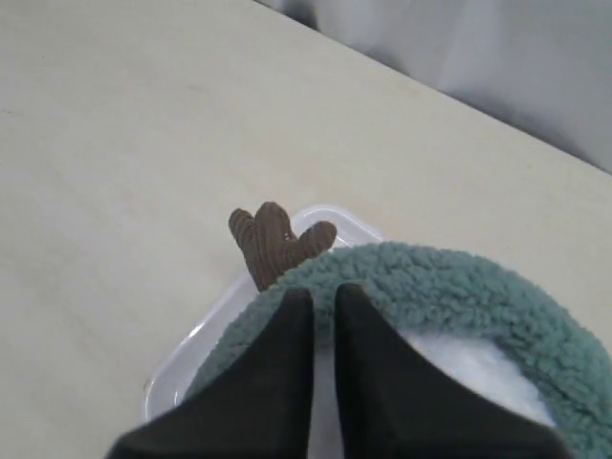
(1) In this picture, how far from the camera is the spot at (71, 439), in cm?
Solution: 30.0 centimeters
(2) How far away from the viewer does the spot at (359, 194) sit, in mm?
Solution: 379 millimeters
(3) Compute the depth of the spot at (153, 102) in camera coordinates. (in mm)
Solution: 431 millimeters
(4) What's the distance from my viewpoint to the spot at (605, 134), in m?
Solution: 0.360 meters
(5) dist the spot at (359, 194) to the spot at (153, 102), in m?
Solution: 0.207 meters
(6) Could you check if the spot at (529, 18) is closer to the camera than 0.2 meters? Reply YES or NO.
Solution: NO
